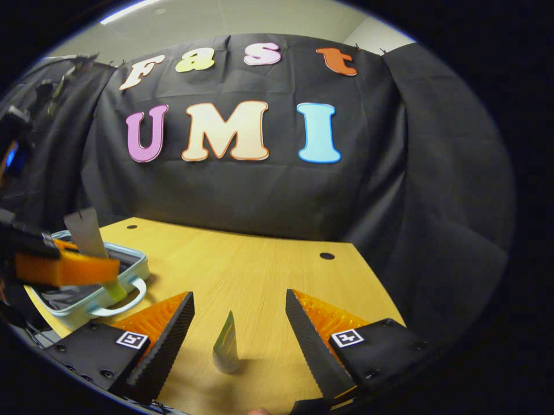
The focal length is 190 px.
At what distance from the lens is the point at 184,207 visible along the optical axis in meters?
0.742

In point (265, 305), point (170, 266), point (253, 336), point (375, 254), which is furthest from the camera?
point (375, 254)

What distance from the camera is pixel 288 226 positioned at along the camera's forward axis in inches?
30.31

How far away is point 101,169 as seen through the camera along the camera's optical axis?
0.600 metres

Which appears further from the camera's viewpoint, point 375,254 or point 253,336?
point 375,254

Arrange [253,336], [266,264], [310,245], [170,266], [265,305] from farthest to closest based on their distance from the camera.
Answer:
[310,245] → [266,264] → [170,266] → [265,305] → [253,336]

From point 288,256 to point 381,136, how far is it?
738 millimetres

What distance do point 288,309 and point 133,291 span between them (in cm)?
37.2

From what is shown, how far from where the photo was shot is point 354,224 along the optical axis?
0.791 meters

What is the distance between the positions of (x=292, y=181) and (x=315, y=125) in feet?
0.962

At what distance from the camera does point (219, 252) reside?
0.561 m

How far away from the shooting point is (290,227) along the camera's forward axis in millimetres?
771

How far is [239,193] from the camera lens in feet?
2.417

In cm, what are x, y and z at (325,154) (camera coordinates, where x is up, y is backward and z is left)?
(24.6, -72.0, -20.6)

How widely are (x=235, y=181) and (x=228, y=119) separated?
30.8 cm

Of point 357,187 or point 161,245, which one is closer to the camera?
point 161,245

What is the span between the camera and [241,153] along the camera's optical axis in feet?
2.337

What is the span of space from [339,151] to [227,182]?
0.489 meters

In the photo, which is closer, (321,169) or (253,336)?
(253,336)

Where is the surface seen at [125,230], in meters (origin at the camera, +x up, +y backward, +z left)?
(-0.111, -0.582, 0.630)

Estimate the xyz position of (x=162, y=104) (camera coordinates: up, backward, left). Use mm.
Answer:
(569, -621, 506)

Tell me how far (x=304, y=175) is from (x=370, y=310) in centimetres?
58.5

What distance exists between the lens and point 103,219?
2.264ft
